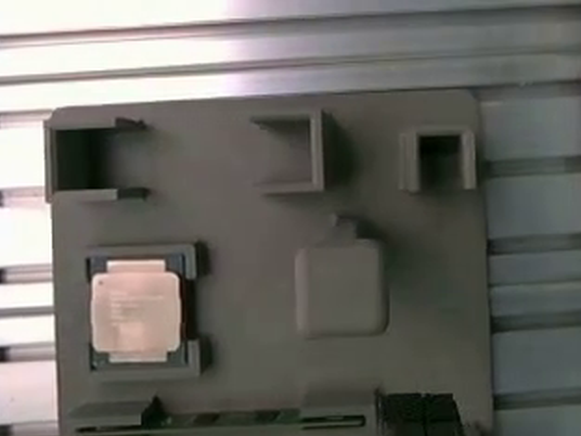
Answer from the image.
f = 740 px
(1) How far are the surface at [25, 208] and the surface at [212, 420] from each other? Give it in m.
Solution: 0.144
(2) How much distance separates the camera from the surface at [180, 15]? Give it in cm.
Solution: 38.1
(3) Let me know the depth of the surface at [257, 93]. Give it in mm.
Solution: 380
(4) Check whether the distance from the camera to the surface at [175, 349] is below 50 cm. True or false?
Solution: True.
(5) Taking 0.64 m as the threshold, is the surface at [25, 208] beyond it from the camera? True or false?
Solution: False.
